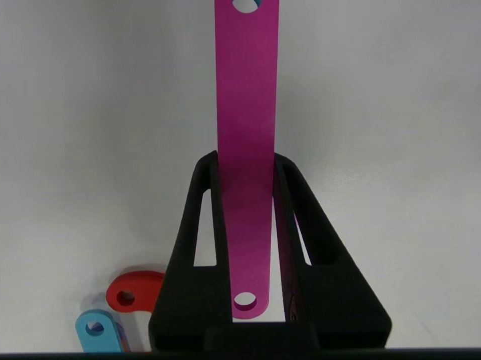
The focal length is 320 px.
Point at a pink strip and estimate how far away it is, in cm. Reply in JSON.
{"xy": [246, 31], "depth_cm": 9.9}
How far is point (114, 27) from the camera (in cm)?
14.5
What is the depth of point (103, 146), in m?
0.158
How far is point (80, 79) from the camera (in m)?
0.151
